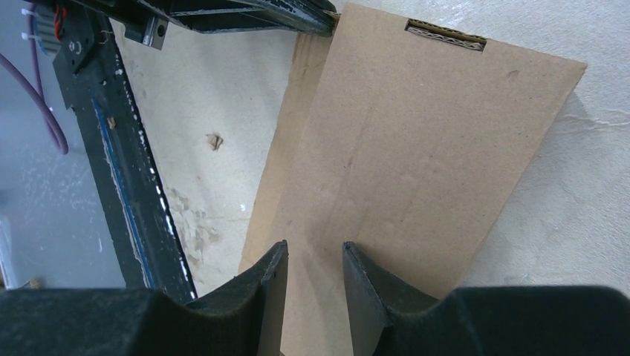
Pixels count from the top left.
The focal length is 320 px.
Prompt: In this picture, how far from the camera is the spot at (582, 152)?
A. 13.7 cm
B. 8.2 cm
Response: A

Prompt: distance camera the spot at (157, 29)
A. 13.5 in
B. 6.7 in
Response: B

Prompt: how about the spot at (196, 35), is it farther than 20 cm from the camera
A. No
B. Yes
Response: B

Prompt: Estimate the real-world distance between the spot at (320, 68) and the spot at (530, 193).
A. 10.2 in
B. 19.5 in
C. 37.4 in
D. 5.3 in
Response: D

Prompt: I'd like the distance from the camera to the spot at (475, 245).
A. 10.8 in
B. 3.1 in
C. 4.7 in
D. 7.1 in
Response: C

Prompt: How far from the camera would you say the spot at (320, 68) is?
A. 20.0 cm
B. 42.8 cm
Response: A

